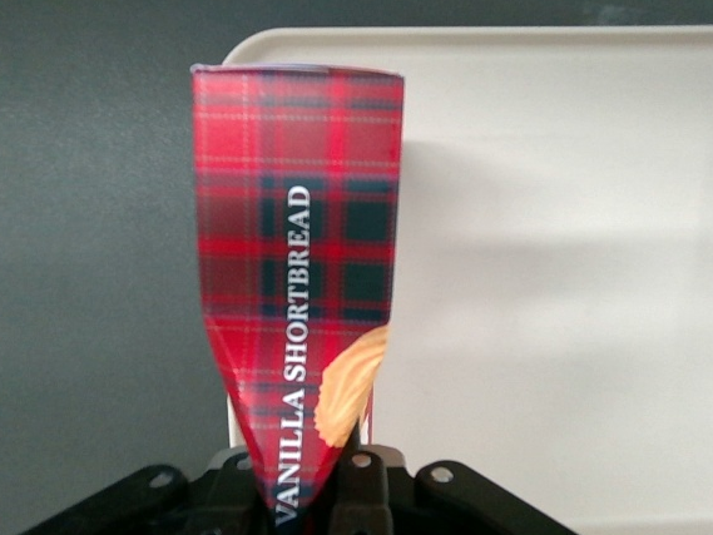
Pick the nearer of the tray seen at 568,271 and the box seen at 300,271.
box

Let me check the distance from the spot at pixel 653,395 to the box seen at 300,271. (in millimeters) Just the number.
253

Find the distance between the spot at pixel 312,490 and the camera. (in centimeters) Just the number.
9.8

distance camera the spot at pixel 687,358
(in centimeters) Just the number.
26.4

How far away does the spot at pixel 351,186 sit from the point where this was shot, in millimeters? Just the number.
90

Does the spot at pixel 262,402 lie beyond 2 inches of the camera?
Yep.

